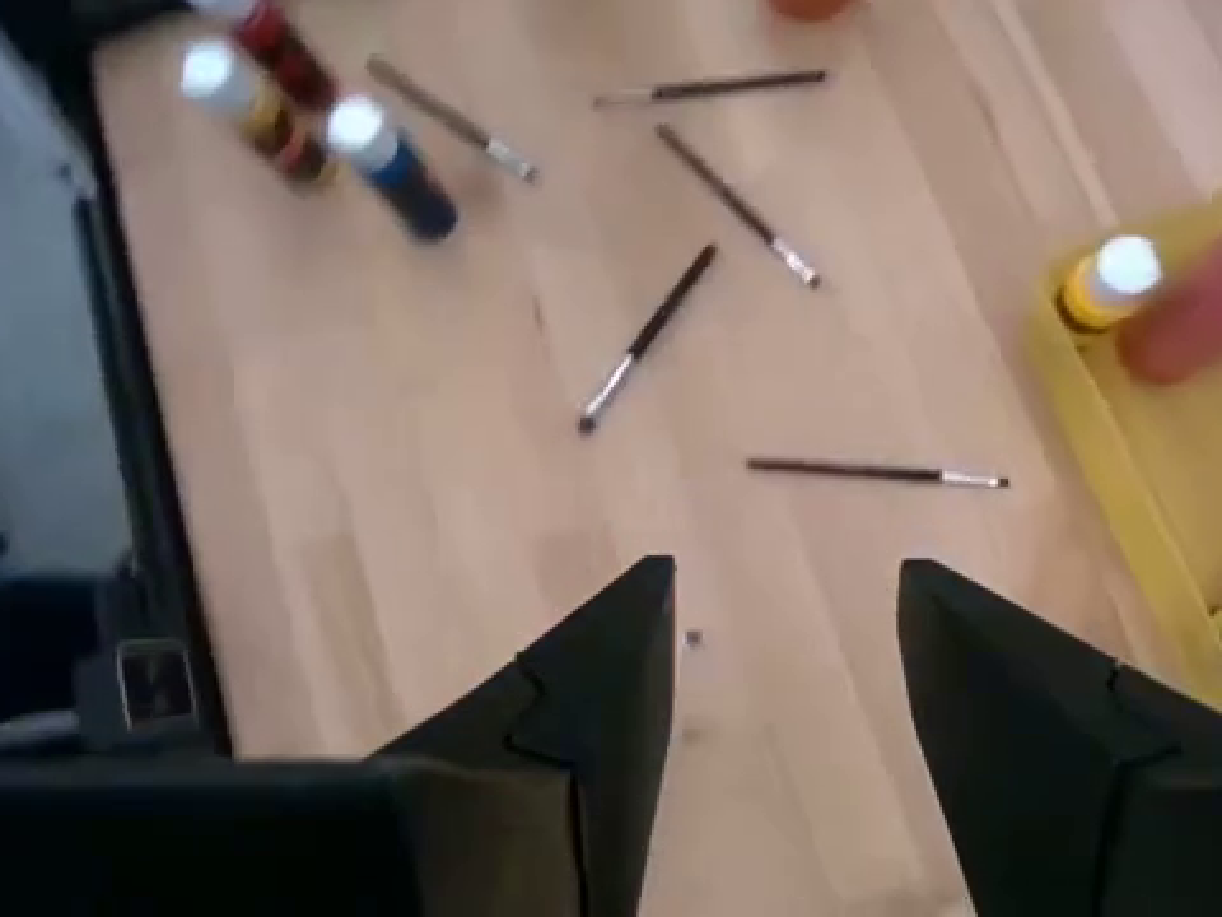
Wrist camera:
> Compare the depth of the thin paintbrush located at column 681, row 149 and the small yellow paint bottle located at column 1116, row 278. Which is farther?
thin paintbrush
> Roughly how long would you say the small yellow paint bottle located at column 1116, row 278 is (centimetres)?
5.2
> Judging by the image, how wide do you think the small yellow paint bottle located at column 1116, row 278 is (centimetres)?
3.0
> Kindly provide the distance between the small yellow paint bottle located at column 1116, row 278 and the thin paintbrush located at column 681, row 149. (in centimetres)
26.1
